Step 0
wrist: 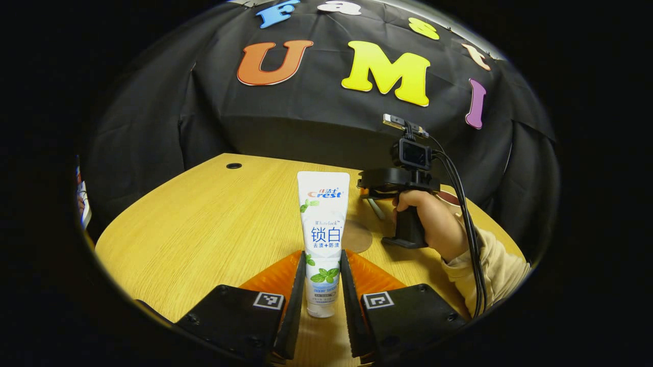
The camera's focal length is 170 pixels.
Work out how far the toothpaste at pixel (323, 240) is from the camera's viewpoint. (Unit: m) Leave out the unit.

0.119

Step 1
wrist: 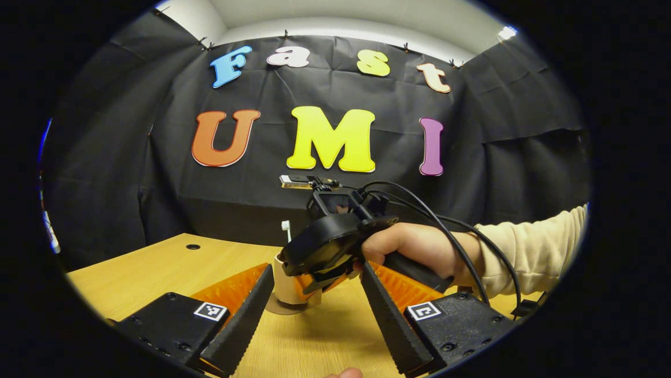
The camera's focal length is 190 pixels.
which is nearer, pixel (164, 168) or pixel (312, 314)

pixel (312, 314)

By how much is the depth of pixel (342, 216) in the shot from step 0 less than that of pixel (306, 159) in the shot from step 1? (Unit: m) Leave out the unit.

0.549

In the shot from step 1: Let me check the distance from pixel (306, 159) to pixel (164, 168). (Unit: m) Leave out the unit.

0.592

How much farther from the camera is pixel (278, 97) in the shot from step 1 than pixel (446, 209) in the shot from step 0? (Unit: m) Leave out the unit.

0.499

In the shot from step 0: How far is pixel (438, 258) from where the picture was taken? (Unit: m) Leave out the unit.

0.209

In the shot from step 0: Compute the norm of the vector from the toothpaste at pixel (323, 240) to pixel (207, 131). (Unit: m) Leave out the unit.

0.659

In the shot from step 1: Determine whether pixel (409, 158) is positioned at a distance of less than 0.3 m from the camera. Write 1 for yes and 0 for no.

0

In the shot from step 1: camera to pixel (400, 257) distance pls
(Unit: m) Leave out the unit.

0.155

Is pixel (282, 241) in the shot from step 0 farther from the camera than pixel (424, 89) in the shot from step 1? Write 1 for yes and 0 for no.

0

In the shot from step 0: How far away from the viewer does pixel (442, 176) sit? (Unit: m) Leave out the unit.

0.594

